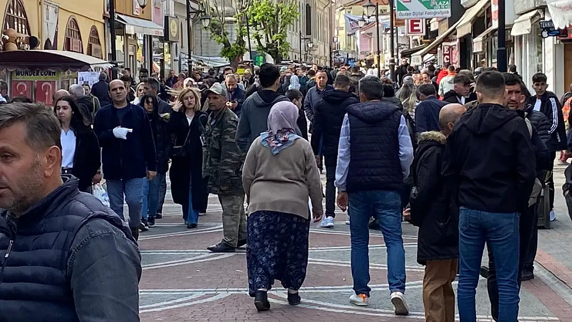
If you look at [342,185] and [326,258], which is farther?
[326,258]

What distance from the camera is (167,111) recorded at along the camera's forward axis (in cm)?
1339

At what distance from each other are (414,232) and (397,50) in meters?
41.6

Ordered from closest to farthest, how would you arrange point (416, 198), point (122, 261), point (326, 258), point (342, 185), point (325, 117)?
point (122, 261), point (416, 198), point (342, 185), point (326, 258), point (325, 117)

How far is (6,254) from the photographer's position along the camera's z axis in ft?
9.30

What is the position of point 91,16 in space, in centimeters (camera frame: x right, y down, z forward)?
(-716, -533, 3519)

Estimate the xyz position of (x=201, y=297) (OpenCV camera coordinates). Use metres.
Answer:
(-0.72, 1.16, 8.18)

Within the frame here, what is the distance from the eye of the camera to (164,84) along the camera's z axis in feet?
101

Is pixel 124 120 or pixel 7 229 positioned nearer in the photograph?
pixel 7 229

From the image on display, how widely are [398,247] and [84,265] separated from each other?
5.13 metres

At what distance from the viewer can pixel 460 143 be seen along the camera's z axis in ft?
19.8

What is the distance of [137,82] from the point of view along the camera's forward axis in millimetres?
34188

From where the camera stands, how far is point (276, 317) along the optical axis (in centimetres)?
743

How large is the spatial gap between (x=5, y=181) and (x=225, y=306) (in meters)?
5.17

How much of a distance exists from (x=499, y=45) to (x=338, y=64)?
59.9 m

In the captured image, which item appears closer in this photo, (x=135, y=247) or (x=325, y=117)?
(x=135, y=247)

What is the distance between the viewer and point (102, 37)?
37.4 metres

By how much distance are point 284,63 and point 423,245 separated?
50559 millimetres

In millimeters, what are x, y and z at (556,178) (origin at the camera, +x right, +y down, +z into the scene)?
(4480, 290, 15805)

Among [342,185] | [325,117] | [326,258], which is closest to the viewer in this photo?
[342,185]

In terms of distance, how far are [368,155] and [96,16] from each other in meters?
30.1

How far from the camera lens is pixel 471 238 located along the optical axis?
604 centimetres

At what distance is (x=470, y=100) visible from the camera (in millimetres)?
11727
